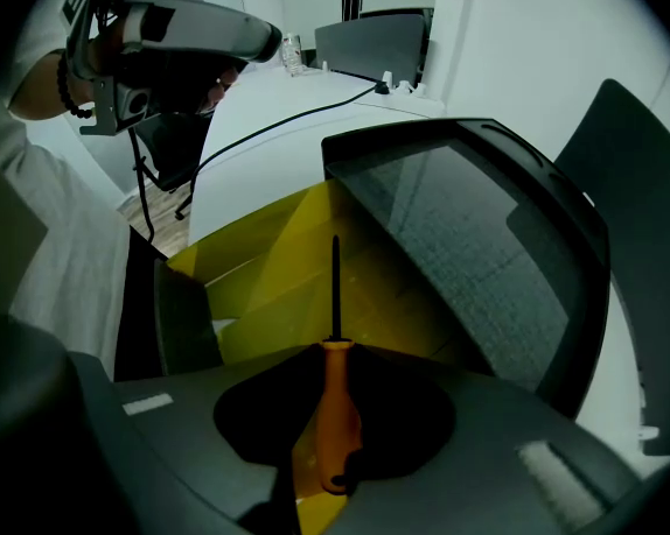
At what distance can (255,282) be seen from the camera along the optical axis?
0.459ft

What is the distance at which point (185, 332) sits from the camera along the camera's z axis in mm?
92

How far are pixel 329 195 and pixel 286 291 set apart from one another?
83mm

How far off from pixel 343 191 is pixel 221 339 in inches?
6.09

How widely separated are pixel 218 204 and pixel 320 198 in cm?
14.8

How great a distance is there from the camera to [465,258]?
0.08 metres

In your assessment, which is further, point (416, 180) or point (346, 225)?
point (346, 225)

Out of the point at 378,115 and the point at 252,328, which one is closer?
the point at 252,328

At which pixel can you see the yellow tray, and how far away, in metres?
(265, 268), 0.144 metres

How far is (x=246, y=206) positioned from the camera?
0.18 metres

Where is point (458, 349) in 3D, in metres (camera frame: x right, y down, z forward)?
(0.091, 0.061, 0.108)

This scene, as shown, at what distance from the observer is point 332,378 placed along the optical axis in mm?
103

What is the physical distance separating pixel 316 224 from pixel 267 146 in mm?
210

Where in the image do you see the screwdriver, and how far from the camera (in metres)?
(336,414), 0.099 metres

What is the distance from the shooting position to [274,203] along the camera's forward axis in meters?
0.12

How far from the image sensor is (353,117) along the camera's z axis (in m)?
0.28

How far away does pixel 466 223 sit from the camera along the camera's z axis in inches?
3.43

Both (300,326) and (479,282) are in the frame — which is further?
(300,326)

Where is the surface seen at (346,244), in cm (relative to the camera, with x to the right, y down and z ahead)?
(0.9, -2.0, 14.8)

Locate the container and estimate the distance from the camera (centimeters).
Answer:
(475,232), 8.4 centimeters
